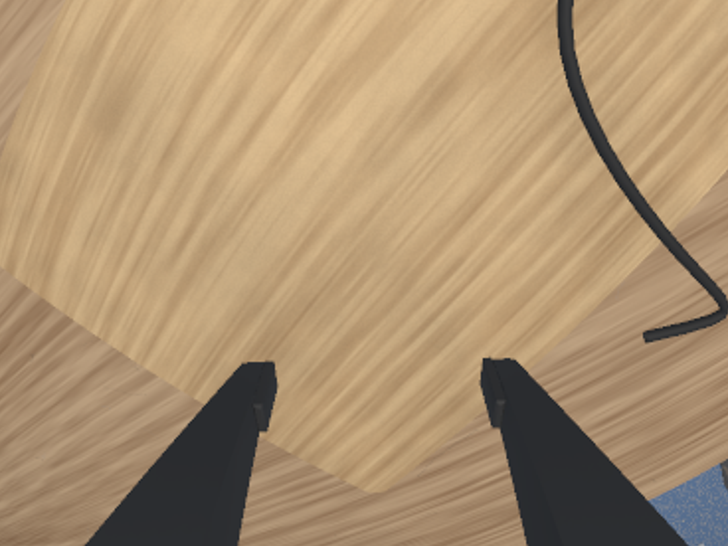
Camera distance of point [192, 319]?
a: 7.3 centimetres b: 20.5 centimetres c: 12.2 centimetres
=> b
What depth does the camera see point [184, 289] at?
a: 19.8 centimetres b: 75.9 centimetres c: 148.6 centimetres d: 38.8 centimetres
=> a
Between point [457, 315] and point [612, 270], what's the distance?
a: 6.4 centimetres b: 19.7 centimetres c: 11.2 centimetres d: 3.6 centimetres
=> a
From the camera, how far is point [687, 450]?
a: 23.1 centimetres b: 11.0 centimetres
=> a
How far is point [715, 376] from me, looking through this camera?
a: 67.9 centimetres b: 37.6 centimetres c: 20.8 centimetres d: 122.8 centimetres
=> c
Quick one: depth of point [457, 315]?
a: 32.6 centimetres b: 7.3 centimetres c: 12.0 centimetres d: 19.8 centimetres
=> d
Find the depth of point [612, 270].
a: 18.6 centimetres b: 40.1 centimetres c: 86.6 centimetres
=> a
